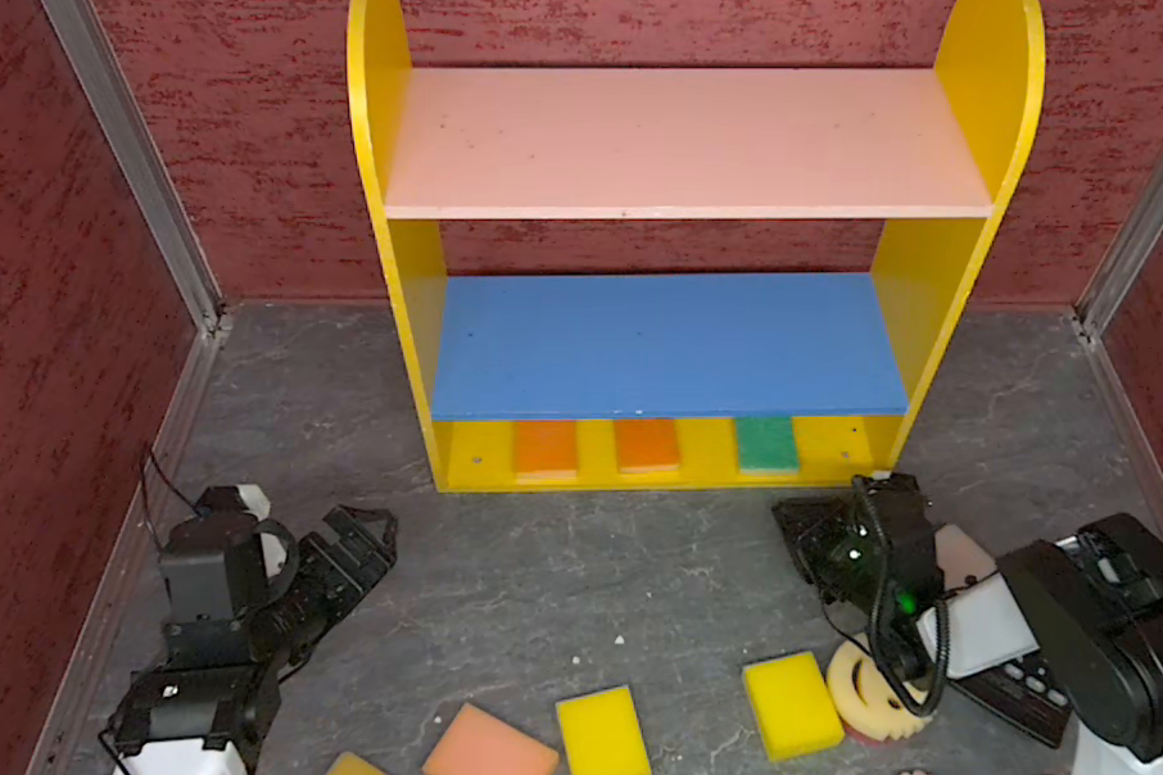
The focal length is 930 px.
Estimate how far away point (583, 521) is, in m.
1.032
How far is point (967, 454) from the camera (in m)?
1.098
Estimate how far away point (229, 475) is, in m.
1.064
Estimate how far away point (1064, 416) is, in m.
1.142
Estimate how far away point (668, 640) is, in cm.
94.3
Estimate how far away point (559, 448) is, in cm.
107.4
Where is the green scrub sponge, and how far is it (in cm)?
(765, 444), 107.6 cm
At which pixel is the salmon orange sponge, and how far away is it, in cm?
(484, 762), 84.2 cm
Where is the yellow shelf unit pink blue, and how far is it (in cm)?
(533, 384), 93.6 cm
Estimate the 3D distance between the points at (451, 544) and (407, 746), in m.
0.222
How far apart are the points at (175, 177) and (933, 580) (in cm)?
96.7
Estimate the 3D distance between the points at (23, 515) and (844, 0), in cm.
94.9
